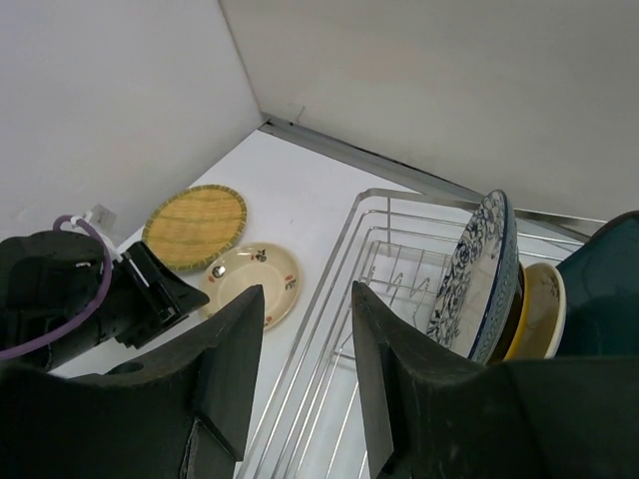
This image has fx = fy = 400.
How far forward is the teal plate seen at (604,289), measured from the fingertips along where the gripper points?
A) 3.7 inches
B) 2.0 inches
A) 3.7 inches
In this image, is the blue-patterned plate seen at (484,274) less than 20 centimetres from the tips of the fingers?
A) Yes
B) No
B) No
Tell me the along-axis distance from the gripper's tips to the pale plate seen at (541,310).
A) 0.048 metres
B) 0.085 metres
B) 0.085 metres
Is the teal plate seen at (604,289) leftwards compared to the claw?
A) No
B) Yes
A) No
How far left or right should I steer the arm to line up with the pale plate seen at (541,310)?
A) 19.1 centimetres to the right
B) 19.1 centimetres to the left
A) 19.1 centimetres to the right
